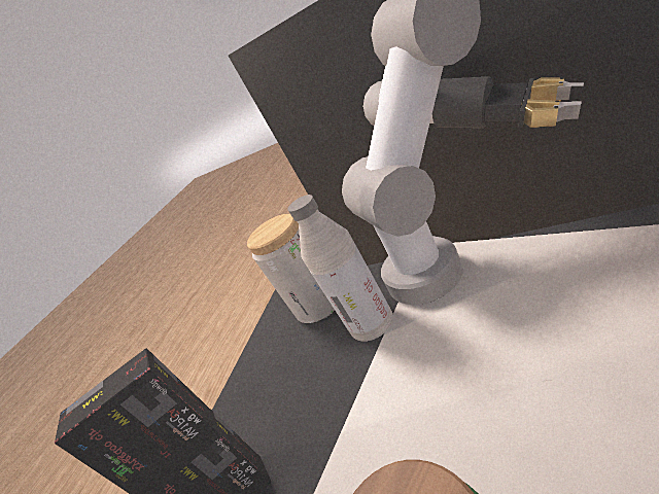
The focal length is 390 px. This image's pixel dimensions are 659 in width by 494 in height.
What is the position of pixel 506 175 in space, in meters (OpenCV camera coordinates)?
(0.336, -0.136, 0.740)

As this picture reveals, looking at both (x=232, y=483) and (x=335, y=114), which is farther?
(x=335, y=114)

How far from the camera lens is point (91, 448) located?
29.7 cm

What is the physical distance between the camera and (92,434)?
295mm

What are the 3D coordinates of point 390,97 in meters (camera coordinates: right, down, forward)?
(0.064, -0.157, 0.408)

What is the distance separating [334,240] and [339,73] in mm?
421

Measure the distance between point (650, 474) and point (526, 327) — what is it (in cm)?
15.0

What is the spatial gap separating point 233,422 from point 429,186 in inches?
14.45

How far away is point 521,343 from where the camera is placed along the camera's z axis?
0.381 metres

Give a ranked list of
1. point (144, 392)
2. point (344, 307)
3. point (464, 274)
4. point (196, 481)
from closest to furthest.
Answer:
1. point (144, 392)
2. point (196, 481)
3. point (344, 307)
4. point (464, 274)

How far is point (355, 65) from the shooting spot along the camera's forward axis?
68.9 cm

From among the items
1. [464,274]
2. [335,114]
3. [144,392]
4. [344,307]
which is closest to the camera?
[144,392]

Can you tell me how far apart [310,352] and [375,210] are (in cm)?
21.9

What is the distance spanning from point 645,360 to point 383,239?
26.6cm

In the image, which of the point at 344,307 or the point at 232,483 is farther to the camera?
the point at 344,307

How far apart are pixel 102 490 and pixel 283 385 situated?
165.2 centimetres

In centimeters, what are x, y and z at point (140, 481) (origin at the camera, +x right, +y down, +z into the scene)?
(-15.7, 19.4, 32.3)

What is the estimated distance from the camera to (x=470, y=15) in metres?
0.378

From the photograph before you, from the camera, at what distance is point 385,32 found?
40.6 cm

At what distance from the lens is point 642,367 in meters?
0.314

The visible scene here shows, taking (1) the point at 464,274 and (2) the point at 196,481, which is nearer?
(2) the point at 196,481

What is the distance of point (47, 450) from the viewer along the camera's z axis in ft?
6.669

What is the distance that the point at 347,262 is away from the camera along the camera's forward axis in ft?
1.399
